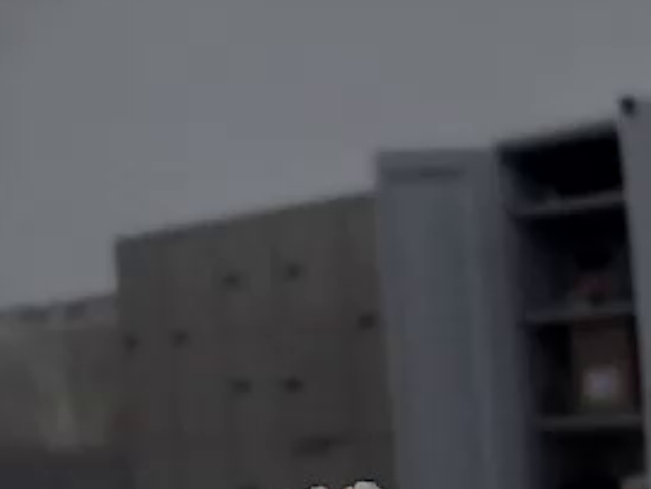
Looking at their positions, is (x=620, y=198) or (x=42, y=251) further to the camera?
(x=42, y=251)

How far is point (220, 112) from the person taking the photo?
579.0 cm

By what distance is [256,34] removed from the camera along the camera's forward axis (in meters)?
5.643

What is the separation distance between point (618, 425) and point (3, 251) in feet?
12.363

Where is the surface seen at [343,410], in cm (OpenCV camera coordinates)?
(6.7, 62.0, 497.7)

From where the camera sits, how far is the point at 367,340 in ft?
16.078

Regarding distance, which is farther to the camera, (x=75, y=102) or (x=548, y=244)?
(x=75, y=102)

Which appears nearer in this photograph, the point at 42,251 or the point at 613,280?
the point at 613,280

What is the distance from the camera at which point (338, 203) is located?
501.6 cm

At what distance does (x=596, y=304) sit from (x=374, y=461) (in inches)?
39.58

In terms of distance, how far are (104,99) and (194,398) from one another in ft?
5.464

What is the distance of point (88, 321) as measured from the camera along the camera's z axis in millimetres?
6471

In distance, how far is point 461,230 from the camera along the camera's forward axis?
4624 mm

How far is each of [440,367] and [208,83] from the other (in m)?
1.935

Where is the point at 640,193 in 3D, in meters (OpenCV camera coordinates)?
(0.899, -0.149, 3.739)

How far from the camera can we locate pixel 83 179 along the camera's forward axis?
6531 mm

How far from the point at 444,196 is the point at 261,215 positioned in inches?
39.10

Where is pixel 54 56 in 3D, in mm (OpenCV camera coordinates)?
(-1396, -978, 6726)

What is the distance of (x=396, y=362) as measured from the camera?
175.82 inches

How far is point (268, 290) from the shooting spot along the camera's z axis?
17.355ft

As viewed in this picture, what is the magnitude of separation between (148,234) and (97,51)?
1.148 metres
